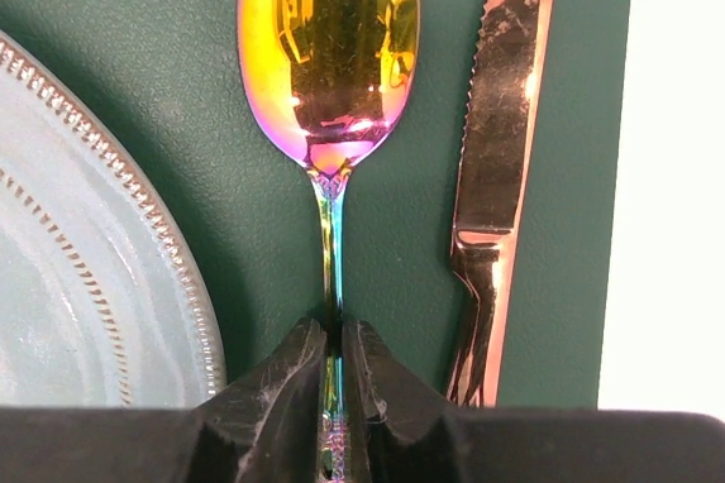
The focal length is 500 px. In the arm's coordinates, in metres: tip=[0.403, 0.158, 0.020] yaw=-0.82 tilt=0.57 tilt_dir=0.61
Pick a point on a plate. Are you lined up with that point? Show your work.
Plate: at (76, 304)
Going straight down, the gripper lands at: (333, 331)
Offset right in the picture ≈ -0.071 m
Offset up in the picture ≈ 0.013 m
Picture right, in the arm's axes = (cos(yaw), sin(yaw)) = (cos(-0.82), sin(-0.82)) = (0.682, -0.731)
Picture up, in the arm's axes = (-sin(yaw), cos(yaw)) = (0.731, 0.682)
Move = offset right × picture right + offset up × picture up = -0.071 × (0.682, -0.731) + 0.013 × (0.731, 0.682) = (-0.039, 0.061) m
Target = tip + move = (0.403, 0.158) + (-0.039, 0.061) = (0.364, 0.219) m
Distance to move = √((-0.039)² + 0.061²) = 0.072 m
Lined up (within 0.02 m)? 0.072 ≥ 0.02, so no
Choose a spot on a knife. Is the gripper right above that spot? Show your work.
Knife: at (510, 58)
Going straight down, the gripper lands at: (333, 331)
Offset right in the picture ≈ 0.047 m
Offset up in the picture ≈ 0.077 m
Picture right, in the arm's axes = (cos(yaw), sin(yaw)) = (cos(-0.82), sin(-0.82)) = (0.682, -0.731)
Picture up, in the arm's axes = (-sin(yaw), cos(yaw)) = (0.731, 0.682)
Move = offset right × picture right + offset up × picture up = 0.047 × (0.682, -0.731) + 0.077 × (0.731, 0.682) = (0.088, 0.018) m
Target = tip + move = (0.403, 0.158) + (0.088, 0.018) = (0.491, 0.176) m
Distance to move = √(0.088² + 0.018²) = 0.090 m
Lined up (within 0.02 m)? 0.090 ≥ 0.02, so no
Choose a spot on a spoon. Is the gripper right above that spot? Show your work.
Spoon: at (327, 36)
Going straight down, the gripper lands at: (333, 331)
Offset right in the picture ≈ -0.003 m
Offset up in the picture ≈ 0.079 m
Picture right, in the arm's axes = (cos(yaw), sin(yaw)) = (cos(-0.82), sin(-0.82)) = (0.682, -0.731)
Picture up, in the arm's axes = (-sin(yaw), cos(yaw)) = (0.731, 0.682)
Move = offset right × picture right + offset up × picture up = -0.003 × (0.682, -0.731) + 0.079 × (0.731, 0.682) = (0.056, 0.056) m
Target = tip + move = (0.403, 0.158) + (0.056, 0.056) = (0.459, 0.214) m
Distance to move = √(0.056² + 0.056²) = 0.079 m
Lined up (within 0.02 m)? 0.079 ≥ 0.02, so no
